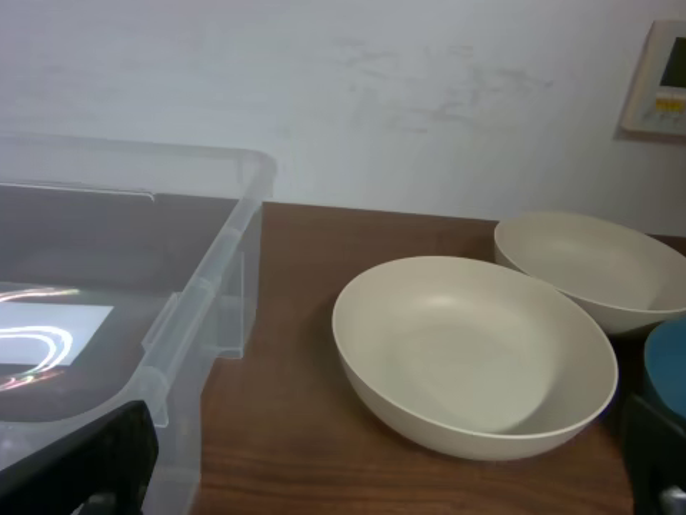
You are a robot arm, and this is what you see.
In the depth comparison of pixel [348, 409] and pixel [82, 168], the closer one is pixel [348, 409].
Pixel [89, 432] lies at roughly 83 millimetres from the camera.
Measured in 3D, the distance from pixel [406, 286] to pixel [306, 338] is 95 millimetres.
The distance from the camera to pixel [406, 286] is 399 millimetres.
